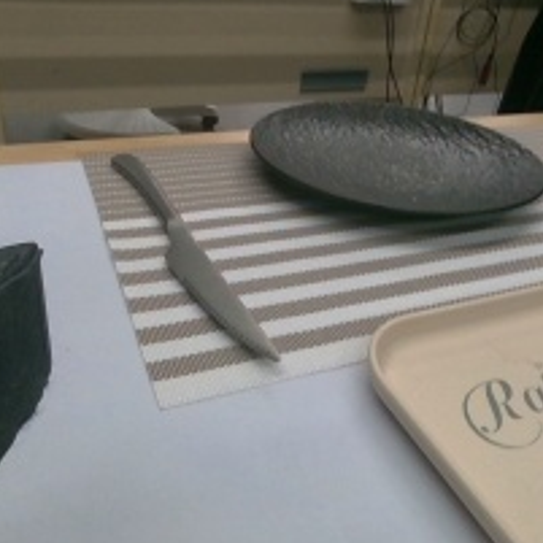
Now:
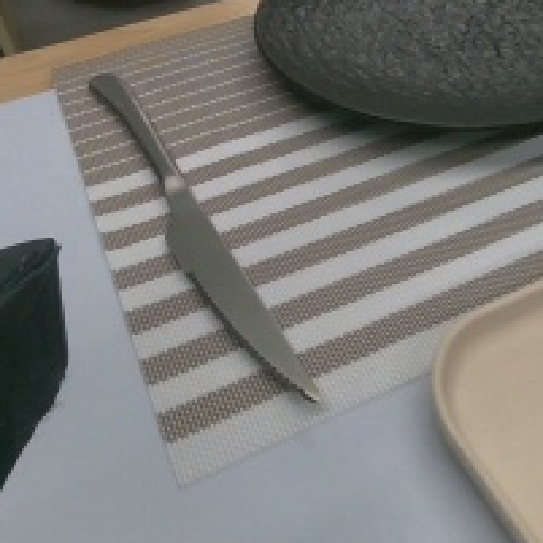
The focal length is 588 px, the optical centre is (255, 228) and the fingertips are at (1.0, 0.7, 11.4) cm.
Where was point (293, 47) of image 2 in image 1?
[280, 153]
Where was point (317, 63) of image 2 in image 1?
[297, 164]
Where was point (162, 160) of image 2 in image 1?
[167, 210]
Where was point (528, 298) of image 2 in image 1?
[446, 315]
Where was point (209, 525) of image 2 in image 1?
[183, 435]
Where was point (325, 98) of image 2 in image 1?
[303, 182]
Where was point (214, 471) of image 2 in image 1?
[190, 402]
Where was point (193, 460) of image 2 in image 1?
[173, 393]
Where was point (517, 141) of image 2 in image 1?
[447, 235]
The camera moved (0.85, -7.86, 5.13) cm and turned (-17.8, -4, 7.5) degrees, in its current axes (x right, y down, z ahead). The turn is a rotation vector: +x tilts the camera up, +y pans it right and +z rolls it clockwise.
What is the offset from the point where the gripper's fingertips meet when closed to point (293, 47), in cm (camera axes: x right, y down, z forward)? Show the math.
Match in image 1: (280, 153)
Lens distortion: small
With the camera's turn undone = (280, 153) rotated by (17.8, 4, -7.5) degrees = (302, -53)
Shift in y = -53 - 47 = -100 px
Pixels from centre = -53 - 228 = -281 px
Depth = (focal length · move down - pixels from centre · move ahead) / shift = (588 · (-7.86) - (-281) · 5.13) / (-100) = (-4621.68 - (-1441.53)) / (-100) = -3180.15 / (-100) = 31.8 cm
Right of the camera = (x - centre x) · depth / focal length = (293 - 255) · 31.8 / 588 = 2.1 cm
Down from the camera = (y - centre y) · depth / focal length = (47 - 228) · 31.8 / 588 = -9.8 cm
Offset = (right, down, depth) - fingertips = (2.1, -9.8, 31.8) - (1.0, 0.7, 11.4) = (1.1, -10.5, 20.4) cm
Between the fingers? no
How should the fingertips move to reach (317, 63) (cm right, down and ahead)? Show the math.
Match in image 1: (297, 164)
Lens distortion: small
With the camera's turn undone = (297, 164) rotated by (17.8, 4, -7.5) degrees = (322, -43)
Shift in y = -43 - 63 = -106 px
Pixels from centre = -43 - 228 = -271 px
Depth = (focal length · move down - pixels from centre · move ahead) / shift = (588 · (-7.86) - (-271) · 5.13) / (-106) = (-4621.68 - (-1390.23)) / (-106) = -3231.45 / (-106) = 30.5 cm
Right of the camera = (x - centre x) · depth / focal length = (317 - 255) · 30.5 / 588 = 3.2 cm
Down from the camera = (y - centre y) · depth / focal length = (63 - 228) · 30.5 / 588 = -8.6 cm
Offset = (right, down, depth) - fingertips = (3.2, -8.6, 30.5) - (1.0, 0.7, 11.4) = (2.2, -9.3, 19.1) cm
Between the fingers? no
